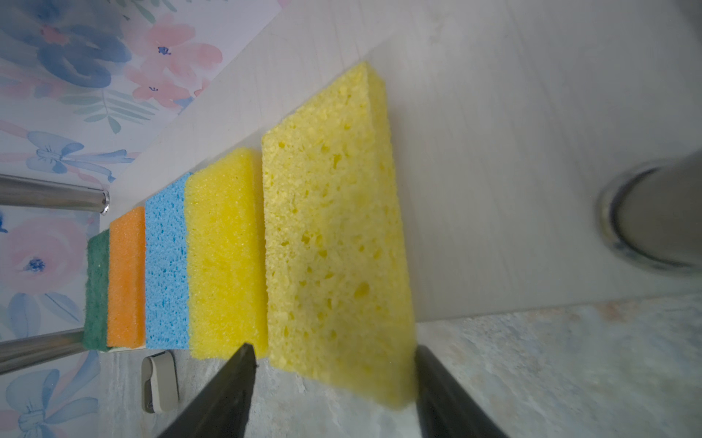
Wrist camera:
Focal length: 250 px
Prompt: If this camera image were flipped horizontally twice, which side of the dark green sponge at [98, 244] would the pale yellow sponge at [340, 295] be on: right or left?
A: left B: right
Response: B

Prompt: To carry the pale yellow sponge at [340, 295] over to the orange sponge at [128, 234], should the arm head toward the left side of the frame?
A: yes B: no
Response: A

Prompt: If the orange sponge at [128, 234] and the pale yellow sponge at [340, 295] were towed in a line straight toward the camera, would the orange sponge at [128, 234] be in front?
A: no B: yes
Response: A

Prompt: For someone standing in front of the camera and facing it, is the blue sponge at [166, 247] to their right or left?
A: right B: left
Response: A

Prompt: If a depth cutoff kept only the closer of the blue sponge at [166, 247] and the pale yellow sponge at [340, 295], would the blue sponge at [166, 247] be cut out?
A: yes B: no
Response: A

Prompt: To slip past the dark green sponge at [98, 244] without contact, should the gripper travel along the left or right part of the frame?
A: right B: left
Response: A

